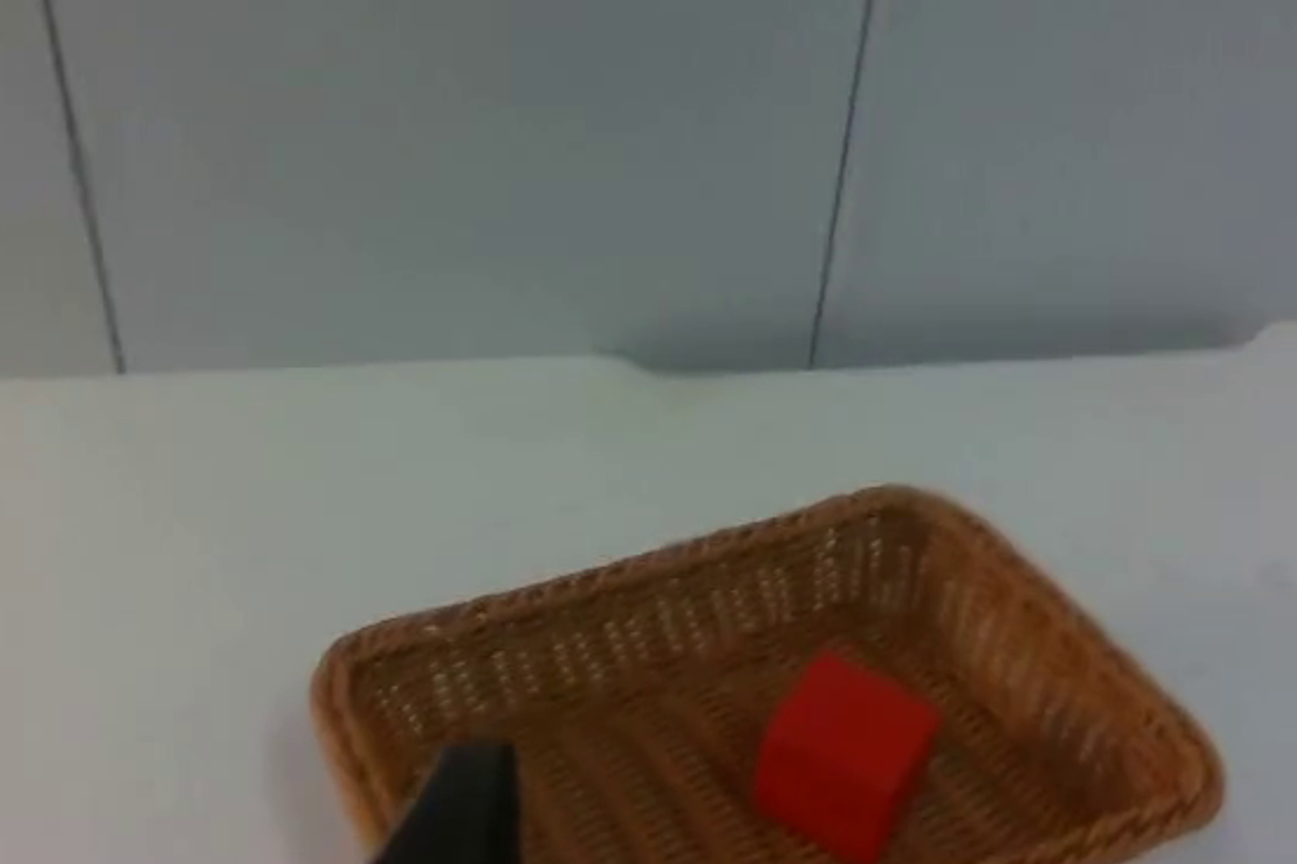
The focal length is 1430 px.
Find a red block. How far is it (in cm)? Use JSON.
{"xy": [846, 743], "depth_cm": 52.6}
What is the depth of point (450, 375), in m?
0.834
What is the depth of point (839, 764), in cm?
52.1
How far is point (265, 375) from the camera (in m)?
0.826
